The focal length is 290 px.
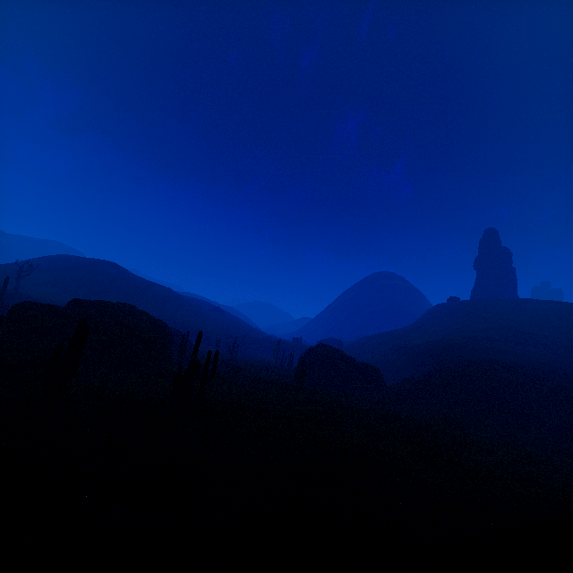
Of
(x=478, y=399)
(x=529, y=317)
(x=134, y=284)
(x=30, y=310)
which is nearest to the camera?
(x=30, y=310)

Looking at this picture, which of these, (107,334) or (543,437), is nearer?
(107,334)

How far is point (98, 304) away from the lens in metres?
26.0

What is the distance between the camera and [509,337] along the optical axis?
52.6m

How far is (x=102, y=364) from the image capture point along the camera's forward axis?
20469 mm

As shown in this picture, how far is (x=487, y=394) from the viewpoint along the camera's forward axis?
30047 mm

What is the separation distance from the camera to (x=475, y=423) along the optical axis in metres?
24.1

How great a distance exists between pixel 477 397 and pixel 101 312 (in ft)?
124

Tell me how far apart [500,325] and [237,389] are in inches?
2289

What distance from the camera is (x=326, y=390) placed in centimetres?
2992

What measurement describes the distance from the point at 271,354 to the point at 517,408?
186 ft

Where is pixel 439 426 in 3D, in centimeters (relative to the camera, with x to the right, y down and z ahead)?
(1130, 1037, 2120)

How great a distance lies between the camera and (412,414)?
2470 centimetres

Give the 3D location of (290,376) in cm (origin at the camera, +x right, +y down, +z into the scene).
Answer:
(53, 1186, 3775)

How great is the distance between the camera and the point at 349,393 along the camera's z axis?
31031 millimetres

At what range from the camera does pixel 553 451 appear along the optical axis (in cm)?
1970

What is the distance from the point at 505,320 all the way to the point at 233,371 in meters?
58.6

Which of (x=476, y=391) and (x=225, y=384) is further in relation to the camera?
(x=476, y=391)

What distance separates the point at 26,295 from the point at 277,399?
175 feet

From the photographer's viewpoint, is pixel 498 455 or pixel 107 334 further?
pixel 107 334

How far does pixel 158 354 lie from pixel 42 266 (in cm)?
7244

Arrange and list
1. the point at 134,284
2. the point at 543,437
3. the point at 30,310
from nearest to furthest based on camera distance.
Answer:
the point at 30,310
the point at 543,437
the point at 134,284

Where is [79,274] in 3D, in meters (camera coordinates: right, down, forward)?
(-52.40, -3.06, 72.44)
